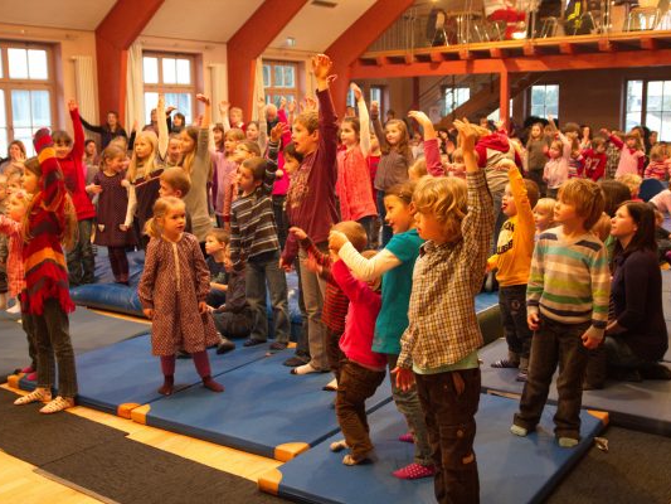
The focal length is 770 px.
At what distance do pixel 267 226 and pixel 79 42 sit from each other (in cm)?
996

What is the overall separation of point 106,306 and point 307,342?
8.62ft

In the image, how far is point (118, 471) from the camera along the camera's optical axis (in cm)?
362

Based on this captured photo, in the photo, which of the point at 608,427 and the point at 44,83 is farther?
the point at 44,83

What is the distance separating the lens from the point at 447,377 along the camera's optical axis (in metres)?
2.78

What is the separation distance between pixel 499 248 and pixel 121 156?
399 cm

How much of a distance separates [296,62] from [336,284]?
15302 mm

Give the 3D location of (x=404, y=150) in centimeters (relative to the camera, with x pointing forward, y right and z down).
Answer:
(672, 60, -88)

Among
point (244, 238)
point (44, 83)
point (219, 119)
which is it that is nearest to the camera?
point (244, 238)

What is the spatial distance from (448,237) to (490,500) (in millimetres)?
1103

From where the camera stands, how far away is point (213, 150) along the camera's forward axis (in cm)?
702

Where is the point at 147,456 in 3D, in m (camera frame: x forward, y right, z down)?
(3.78, -0.92, 1.01)

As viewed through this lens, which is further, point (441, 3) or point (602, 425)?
point (441, 3)

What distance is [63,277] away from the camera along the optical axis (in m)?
4.34

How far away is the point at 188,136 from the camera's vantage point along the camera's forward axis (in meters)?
6.11

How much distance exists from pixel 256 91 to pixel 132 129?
12.9 ft

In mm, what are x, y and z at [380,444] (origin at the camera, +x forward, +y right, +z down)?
(3610, 212, 900)

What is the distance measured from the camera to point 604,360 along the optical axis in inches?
167

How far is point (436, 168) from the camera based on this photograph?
452 cm

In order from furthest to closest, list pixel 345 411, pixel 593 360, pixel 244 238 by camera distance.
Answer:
1. pixel 244 238
2. pixel 593 360
3. pixel 345 411

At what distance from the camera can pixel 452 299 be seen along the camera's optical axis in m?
2.76

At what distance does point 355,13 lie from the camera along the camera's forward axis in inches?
684

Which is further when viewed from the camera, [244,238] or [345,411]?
[244,238]
